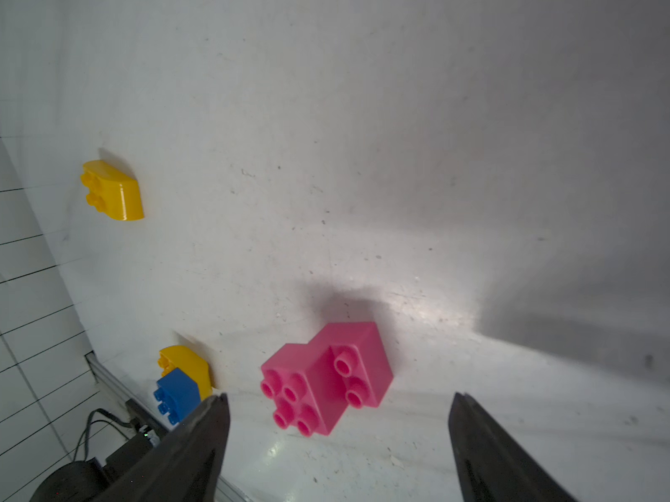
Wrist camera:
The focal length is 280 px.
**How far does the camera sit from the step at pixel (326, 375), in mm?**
129 mm.

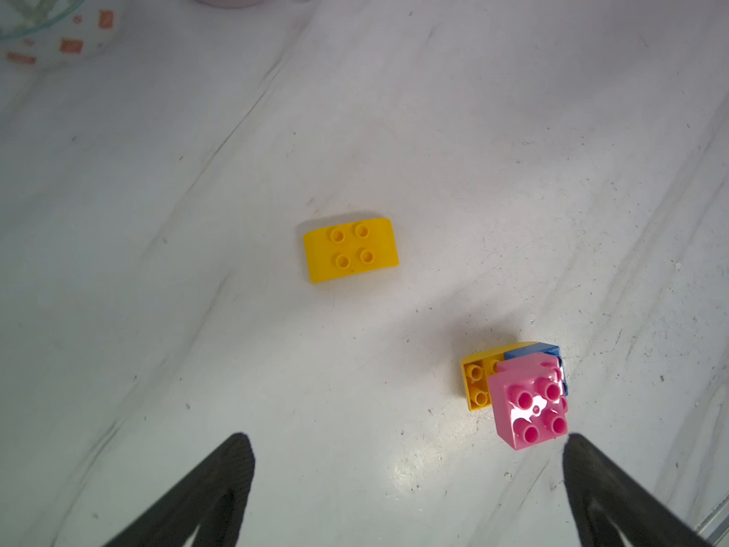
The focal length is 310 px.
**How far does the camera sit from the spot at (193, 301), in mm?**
210 mm.

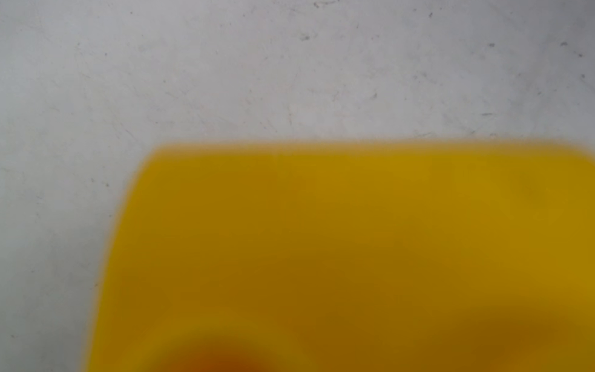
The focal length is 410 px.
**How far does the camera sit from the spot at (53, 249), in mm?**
110 mm.

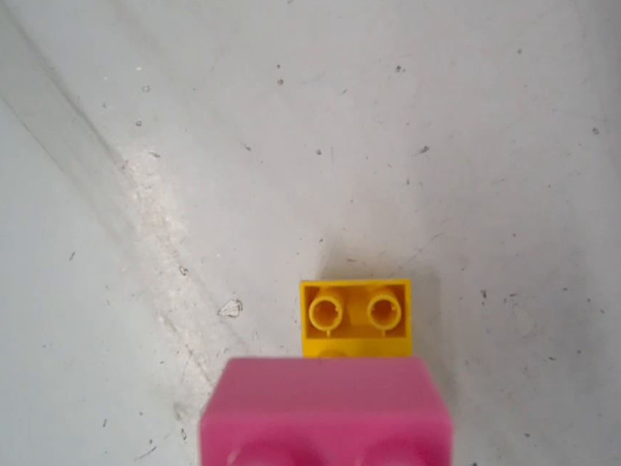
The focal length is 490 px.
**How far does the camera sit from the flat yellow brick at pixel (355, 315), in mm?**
138 mm.

